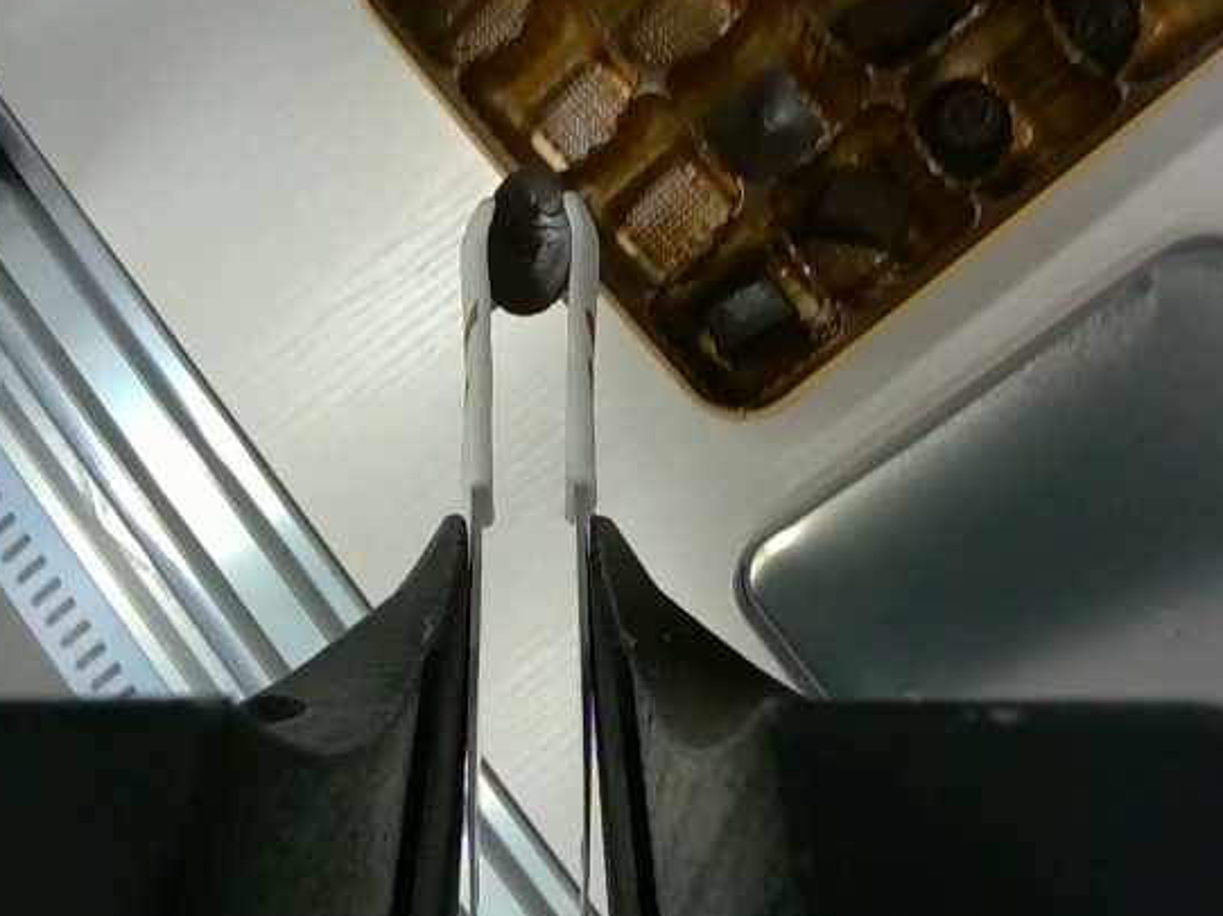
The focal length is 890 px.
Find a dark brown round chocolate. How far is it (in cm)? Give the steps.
Location: (966, 123)
Endpoints: (933, 92), (1000, 159)
Size in pixels = sqrt((1000 - 933)^2 + (159 - 92)^2) = 95 px
Actual size ≈ 2.7 cm
Depth = focal length * actual size / size in pixels = 890 * 2.7 / 95 = 25.3 cm
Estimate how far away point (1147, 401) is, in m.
0.265
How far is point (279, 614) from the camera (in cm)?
33.8
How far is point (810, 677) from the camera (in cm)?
29.3
